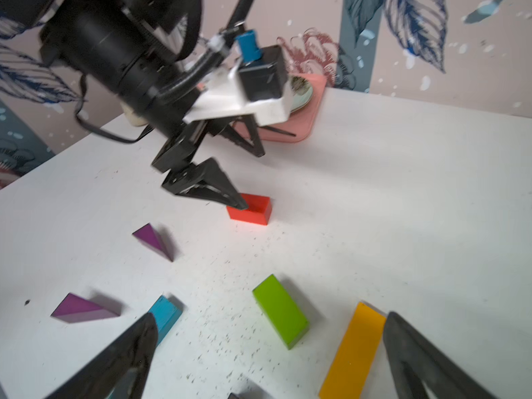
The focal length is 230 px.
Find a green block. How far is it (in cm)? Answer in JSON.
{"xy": [280, 308], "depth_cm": 23.4}
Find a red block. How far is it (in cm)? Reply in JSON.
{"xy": [257, 214], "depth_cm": 31.8}
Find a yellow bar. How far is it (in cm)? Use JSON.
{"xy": [345, 379], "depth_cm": 20.2}
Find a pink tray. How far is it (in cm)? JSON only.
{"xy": [298, 125], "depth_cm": 47.9}
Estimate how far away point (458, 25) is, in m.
0.418
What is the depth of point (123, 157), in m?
0.485
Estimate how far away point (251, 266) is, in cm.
29.7
